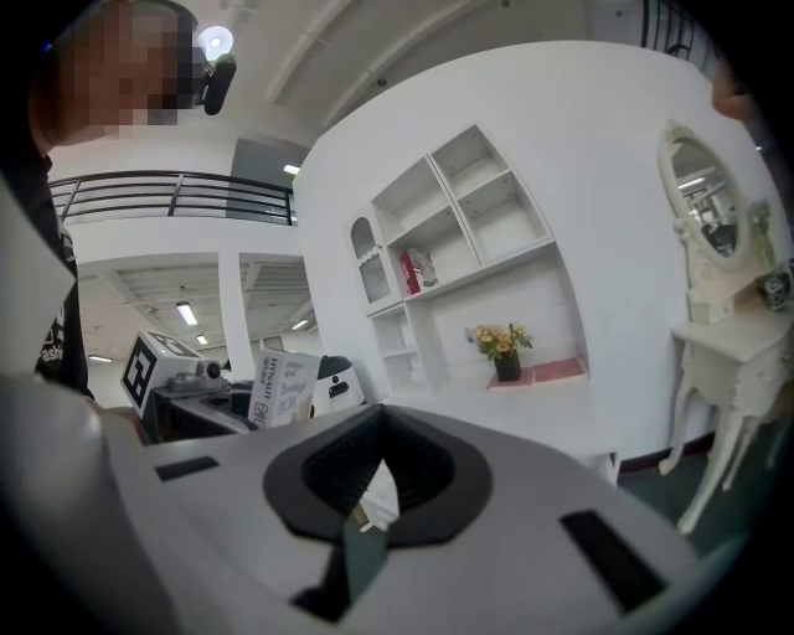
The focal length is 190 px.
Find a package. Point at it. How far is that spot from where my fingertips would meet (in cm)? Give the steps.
Where the fingertips would meet: pixel (378, 403), depth ≈ 10.7 cm
Package: pixel (417, 268), depth ≈ 95.3 cm
Ahead = object depth - fingertip depth = 95.3 - 10.7 = 84.6 cm
Right of the fingertips ≈ 14.9 cm
Down from the fingertips ≈ -29.9 cm
Distance = √(ahead² + right² + down²) = √(84.6² + 14.9² + (-29.9)²) = 91.0 cm
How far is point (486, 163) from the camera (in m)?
0.78
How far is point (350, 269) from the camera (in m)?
1.56
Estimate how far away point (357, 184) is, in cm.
138.5
